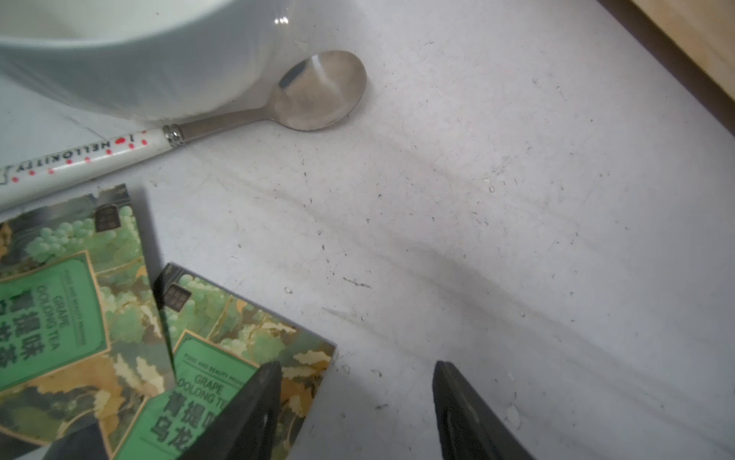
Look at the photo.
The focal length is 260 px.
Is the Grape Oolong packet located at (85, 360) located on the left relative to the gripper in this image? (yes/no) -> Yes.
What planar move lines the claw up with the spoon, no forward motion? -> 2.0 cm left, then 8.9 cm up.
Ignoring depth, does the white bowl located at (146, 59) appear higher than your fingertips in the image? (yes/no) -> Yes.
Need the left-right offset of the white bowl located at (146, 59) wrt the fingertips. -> 5.7 cm left.
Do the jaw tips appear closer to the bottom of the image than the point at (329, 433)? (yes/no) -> No.
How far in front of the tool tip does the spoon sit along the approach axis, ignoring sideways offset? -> 8.1 cm.
